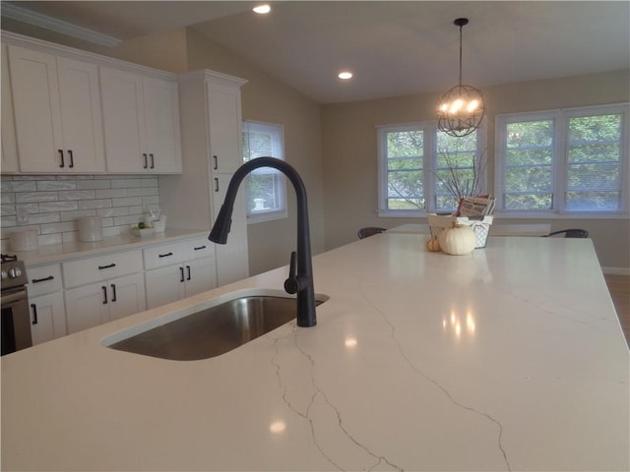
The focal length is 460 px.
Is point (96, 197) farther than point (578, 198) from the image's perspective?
No

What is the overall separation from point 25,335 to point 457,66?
507cm

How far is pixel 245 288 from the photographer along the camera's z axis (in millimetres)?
1655

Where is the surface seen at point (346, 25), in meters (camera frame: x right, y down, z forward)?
(0.31, -2.06, 4.46)

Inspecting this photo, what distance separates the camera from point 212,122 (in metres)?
3.99

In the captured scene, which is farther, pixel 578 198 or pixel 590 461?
pixel 578 198

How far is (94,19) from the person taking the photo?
10.5 feet

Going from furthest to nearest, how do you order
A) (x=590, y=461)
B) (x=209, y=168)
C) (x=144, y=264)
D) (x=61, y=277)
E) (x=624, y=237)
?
(x=624, y=237) > (x=209, y=168) > (x=144, y=264) > (x=61, y=277) > (x=590, y=461)

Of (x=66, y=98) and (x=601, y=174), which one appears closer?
(x=66, y=98)

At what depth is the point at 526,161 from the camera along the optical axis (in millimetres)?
6016

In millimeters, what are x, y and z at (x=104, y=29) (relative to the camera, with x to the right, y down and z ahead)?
(-1569, -1547, 3418)

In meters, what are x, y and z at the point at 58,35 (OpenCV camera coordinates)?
(-1.88, -1.47, 3.36)

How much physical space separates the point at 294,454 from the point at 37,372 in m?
0.64

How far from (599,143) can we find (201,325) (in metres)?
5.90

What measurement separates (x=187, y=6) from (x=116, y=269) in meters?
1.84

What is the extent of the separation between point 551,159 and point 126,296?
533cm

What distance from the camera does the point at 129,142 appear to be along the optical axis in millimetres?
3617

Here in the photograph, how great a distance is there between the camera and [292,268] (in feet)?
3.83

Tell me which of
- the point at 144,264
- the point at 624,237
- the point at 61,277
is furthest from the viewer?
the point at 624,237

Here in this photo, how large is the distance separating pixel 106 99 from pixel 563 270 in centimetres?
322

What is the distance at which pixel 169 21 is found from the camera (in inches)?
129

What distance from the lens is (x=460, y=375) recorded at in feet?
2.93

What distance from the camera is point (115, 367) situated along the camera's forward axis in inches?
38.7
